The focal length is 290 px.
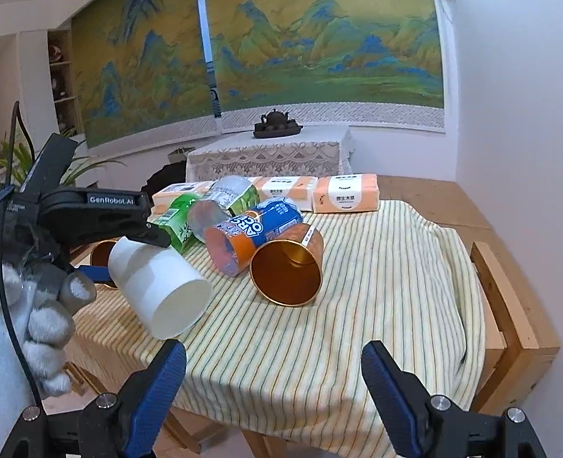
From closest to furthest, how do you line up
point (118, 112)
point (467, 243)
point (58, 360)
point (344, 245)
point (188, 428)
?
point (58, 360) < point (344, 245) < point (188, 428) < point (467, 243) < point (118, 112)

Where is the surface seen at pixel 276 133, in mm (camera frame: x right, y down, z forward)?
(-22, -464, 1326)

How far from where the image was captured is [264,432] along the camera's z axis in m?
0.214

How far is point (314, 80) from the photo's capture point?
161.5 cm

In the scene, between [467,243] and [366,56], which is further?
[366,56]

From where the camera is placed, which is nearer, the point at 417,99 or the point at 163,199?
the point at 163,199

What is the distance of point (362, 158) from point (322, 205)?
143.3cm

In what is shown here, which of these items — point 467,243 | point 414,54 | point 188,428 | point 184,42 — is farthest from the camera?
point 184,42

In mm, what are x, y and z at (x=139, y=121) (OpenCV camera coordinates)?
(-1131, -909, 2004)

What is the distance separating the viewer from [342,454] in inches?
6.79

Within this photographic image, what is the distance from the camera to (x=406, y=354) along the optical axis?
20.6 cm

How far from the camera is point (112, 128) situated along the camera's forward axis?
2092 mm

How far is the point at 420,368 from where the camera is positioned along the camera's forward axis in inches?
7.49

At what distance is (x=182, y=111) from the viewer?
1.897 metres

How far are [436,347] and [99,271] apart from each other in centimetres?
33.5

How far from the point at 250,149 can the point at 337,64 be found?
2.927 ft

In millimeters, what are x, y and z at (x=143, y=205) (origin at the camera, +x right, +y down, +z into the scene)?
(-100, -19, 191)

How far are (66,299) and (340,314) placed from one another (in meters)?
0.233

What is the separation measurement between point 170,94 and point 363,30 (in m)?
1.398

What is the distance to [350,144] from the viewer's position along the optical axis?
1448 mm

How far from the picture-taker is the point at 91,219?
16.3cm

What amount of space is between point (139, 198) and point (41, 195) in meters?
0.076

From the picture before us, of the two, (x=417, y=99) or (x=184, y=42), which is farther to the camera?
(x=184, y=42)
